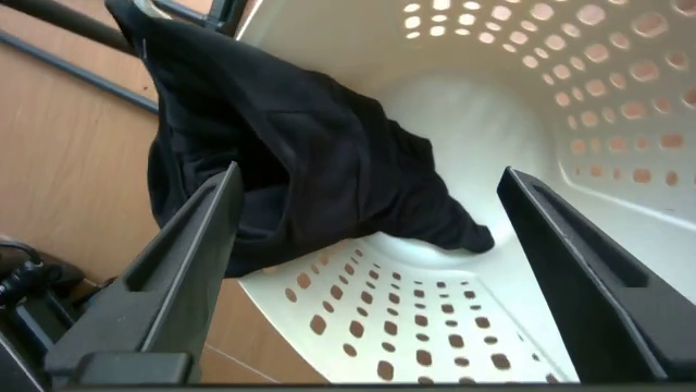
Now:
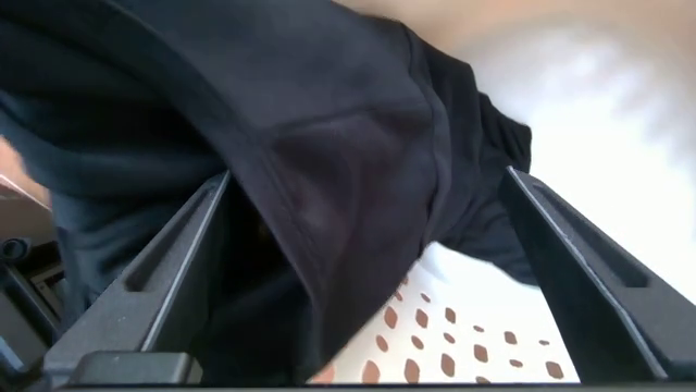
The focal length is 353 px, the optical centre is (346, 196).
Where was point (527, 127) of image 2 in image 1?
[427, 139]
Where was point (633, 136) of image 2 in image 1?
[493, 137]
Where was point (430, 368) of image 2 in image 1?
[379, 297]
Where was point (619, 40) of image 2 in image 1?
[468, 80]
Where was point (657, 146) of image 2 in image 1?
[508, 141]
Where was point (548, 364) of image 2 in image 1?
[465, 292]
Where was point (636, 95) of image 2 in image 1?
[487, 111]
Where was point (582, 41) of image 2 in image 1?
[447, 83]
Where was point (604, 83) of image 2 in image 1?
[467, 106]
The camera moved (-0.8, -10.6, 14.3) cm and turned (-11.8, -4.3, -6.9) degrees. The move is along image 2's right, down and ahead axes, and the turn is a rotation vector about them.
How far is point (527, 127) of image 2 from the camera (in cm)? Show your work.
In image 1: (427, 139)
Lens distortion: small
Without the rotation = (427, 139) rotated by (11.8, 4.3, 6.9) degrees = (472, 72)
Shift in x = 472 - 527 = -55 px
Pixels from centre = 472 - 346 = 126 px
Depth = (focal length * move right - pixels from centre * move ahead) / shift = (353 * (-0.8) - 126 * 14.3) / (-55) = (-282.4 - 1801.8) / (-55) = -2084.2 / (-55) = 37.9 cm
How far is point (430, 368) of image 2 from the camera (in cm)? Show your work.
In image 1: (379, 297)
Lens distortion: small
Without the rotation = (379, 297) rotated by (11.8, 4.3, 6.9) degrees = (396, 227)
Shift in y = 227 - 368 = -141 px
Pixels from centre = 227 - 196 = 31 px
Depth = (focal length * move down - pixels from centre * move ahead) / shift = (353 * (-10.6) - 31 * 14.3) / (-141) = (-3741.8 - 443.3) / (-141) = -4185.1 / (-141) = 29.7 cm
